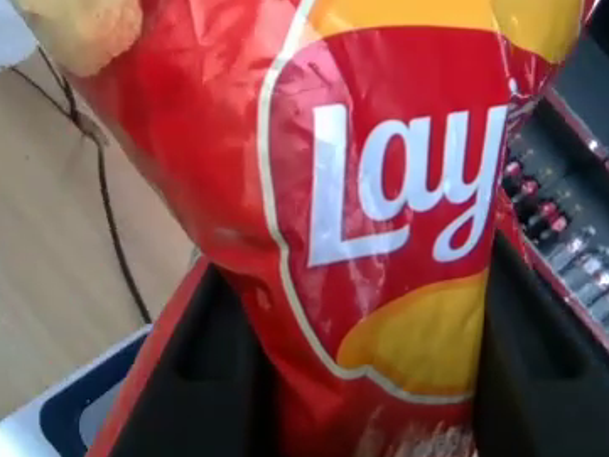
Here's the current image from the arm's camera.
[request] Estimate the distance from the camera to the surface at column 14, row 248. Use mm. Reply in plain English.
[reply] The depth of the surface at column 14, row 248 is 319mm.
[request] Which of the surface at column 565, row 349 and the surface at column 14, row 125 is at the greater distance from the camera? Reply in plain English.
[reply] For the surface at column 565, row 349 versus the surface at column 14, row 125, the deeper object is the surface at column 14, row 125.
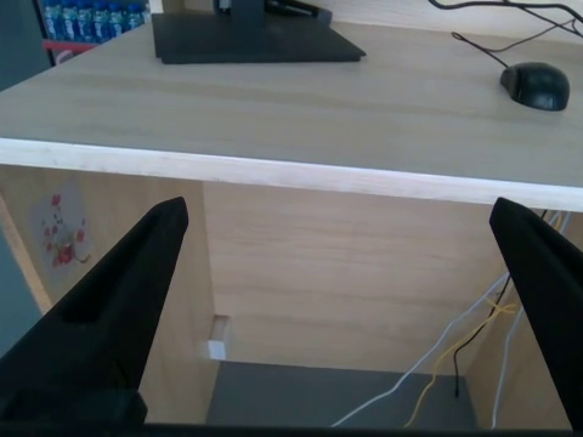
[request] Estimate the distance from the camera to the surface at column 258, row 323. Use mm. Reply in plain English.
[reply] The depth of the surface at column 258, row 323 is 1000mm.
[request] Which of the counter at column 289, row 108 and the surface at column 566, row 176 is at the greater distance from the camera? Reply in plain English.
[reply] For the counter at column 289, row 108 versus the surface at column 566, row 176, the deeper object is the counter at column 289, row 108.
